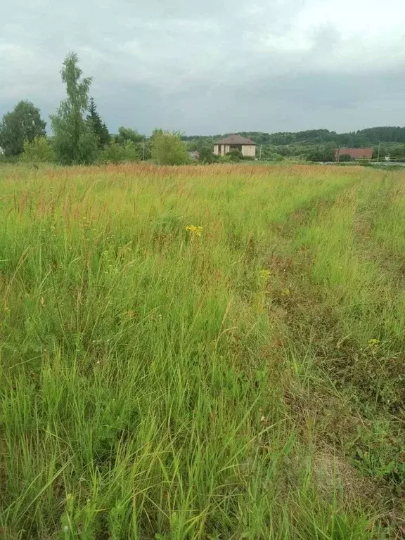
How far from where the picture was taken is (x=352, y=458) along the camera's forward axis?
1.57 metres

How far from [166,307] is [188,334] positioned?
33cm

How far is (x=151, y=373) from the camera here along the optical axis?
5.57ft

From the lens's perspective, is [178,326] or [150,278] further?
[150,278]

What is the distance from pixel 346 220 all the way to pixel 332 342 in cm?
406

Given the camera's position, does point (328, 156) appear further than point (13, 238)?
Yes

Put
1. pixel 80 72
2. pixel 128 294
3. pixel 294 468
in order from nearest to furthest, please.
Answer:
pixel 294 468 → pixel 128 294 → pixel 80 72

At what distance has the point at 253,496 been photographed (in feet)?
3.99

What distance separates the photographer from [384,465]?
4.94 ft

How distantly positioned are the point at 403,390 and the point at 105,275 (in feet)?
7.04

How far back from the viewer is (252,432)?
151cm

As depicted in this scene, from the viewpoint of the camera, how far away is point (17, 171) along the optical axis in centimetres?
1011

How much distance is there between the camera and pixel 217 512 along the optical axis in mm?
1197

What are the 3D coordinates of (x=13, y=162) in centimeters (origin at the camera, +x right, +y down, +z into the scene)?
(-3057, -1741, 5328)

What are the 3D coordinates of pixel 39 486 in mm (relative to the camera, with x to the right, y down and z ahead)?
(-576, 768, 1169)

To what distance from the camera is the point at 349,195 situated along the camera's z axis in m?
9.48

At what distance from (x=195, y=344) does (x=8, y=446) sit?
1050 millimetres

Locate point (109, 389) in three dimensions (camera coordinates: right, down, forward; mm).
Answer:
(-445, 570, 1579)

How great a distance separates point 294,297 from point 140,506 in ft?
7.44

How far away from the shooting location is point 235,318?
2369 mm

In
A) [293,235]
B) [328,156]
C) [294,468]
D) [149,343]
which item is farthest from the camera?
[328,156]

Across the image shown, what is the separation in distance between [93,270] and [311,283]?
2174mm

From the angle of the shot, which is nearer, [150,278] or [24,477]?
[24,477]
